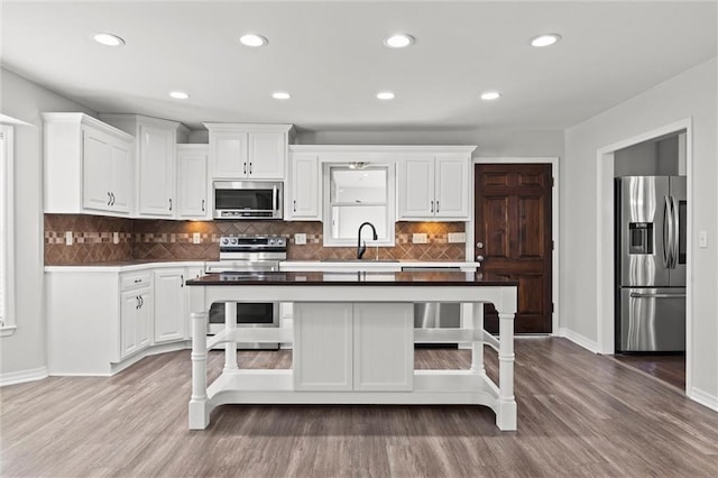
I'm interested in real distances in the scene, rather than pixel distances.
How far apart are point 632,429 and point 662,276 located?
88.0 inches

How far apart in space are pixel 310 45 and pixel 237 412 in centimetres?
252

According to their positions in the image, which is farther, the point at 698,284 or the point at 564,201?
the point at 564,201

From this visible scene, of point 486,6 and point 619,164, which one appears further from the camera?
point 619,164

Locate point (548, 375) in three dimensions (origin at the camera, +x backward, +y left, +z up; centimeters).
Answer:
(-388, -164, -118)

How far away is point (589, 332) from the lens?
4836mm

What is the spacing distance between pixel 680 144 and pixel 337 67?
3879 millimetres

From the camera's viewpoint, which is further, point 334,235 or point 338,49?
point 334,235

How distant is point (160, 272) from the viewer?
14.9 ft

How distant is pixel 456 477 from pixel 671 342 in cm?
346

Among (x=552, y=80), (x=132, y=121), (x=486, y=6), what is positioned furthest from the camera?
(x=132, y=121)

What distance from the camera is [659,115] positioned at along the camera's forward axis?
12.3 ft

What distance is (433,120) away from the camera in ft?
16.1

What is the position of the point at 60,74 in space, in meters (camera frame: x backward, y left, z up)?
(-3.57, 2.39, 1.31)

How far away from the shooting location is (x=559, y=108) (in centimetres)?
446

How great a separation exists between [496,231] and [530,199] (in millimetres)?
571

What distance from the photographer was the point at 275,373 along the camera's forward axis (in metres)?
3.35

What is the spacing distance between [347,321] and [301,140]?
10.3ft

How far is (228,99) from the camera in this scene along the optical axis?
13.6ft

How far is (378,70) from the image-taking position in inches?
134

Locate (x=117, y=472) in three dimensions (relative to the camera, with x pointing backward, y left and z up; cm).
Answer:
(-227, 123, -119)

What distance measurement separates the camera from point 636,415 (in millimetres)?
3004

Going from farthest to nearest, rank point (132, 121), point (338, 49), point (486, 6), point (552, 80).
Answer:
point (132, 121), point (552, 80), point (338, 49), point (486, 6)
